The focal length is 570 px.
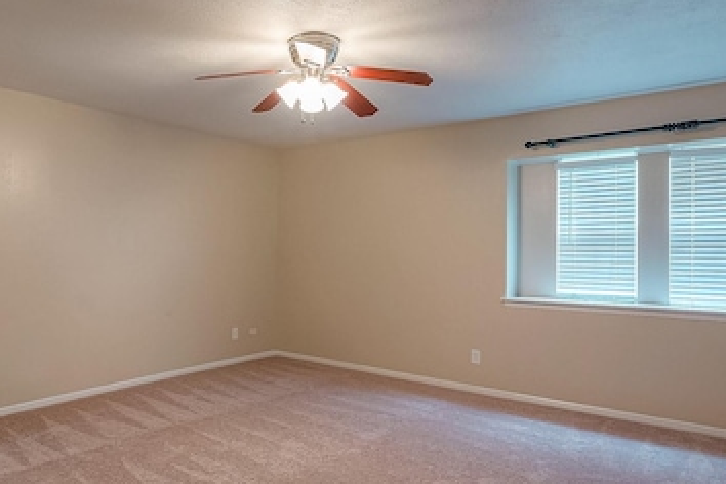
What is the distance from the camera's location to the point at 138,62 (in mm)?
3387

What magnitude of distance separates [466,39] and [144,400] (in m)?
3.65

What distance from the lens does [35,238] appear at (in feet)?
13.7

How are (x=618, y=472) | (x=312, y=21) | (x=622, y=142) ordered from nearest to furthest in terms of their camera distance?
(x=312, y=21) < (x=618, y=472) < (x=622, y=142)

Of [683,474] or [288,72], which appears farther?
[683,474]

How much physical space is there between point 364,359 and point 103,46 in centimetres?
414

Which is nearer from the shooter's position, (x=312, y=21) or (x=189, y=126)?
(x=312, y=21)

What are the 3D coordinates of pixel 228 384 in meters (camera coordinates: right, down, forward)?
(-1.27, 1.30, 5.24)

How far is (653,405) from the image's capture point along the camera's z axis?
4.77 metres

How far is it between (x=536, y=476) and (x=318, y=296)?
328 centimetres

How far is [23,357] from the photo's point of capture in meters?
4.14

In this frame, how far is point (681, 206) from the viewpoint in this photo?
4.83m

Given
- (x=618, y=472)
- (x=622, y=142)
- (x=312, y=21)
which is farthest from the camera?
(x=622, y=142)

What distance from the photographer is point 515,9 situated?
288cm

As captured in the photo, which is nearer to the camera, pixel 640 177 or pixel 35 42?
pixel 35 42

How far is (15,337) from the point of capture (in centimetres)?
407

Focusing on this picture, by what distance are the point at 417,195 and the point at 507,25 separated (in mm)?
2769

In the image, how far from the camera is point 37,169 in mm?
4161

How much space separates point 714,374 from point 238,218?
4295mm

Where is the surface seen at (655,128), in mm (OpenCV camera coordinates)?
(2140, -884, 4658)

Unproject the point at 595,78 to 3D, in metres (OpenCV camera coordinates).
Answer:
(1.58, -1.16, 4.24)

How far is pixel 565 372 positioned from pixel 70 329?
4079 mm

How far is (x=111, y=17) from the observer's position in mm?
2698
